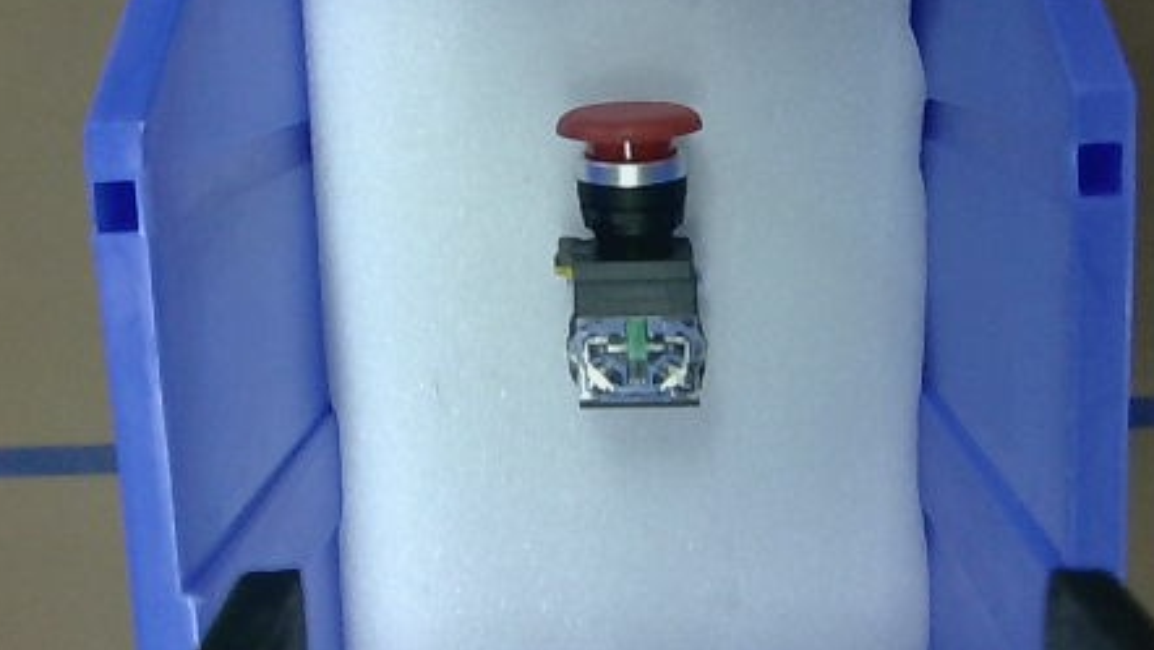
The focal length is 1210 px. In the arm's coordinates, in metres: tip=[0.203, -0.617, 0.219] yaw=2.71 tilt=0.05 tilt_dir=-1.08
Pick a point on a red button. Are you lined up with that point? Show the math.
Red button: at (630, 259)
Where the gripper would land: (666, 329)
Error right in the image ≈ -0.008 m
Error up in the image ≈ 0.018 m
Image right, in the arm's axes = (cos(yaw), sin(yaw)) = (cos(2.71), sin(2.71)) = (-0.908, 0.418)
Image up, in the arm's axes = (-sin(yaw), cos(yaw)) = (-0.418, -0.908)
Move = error right * image right + error up * image up = -0.008 * (-0.908, 0.418) + 0.018 * (-0.418, -0.908) = (0.000, -0.020) m
Goal = tip + move = (0.203, -0.617) + (0.000, -0.020) = (0.203, -0.637) m
Distance to move = sqrt(0.000^2 + (-0.020)^2) = 0.02000 m
Lined up (within 0.02 m)? 0.02000 >= 0.02, so no
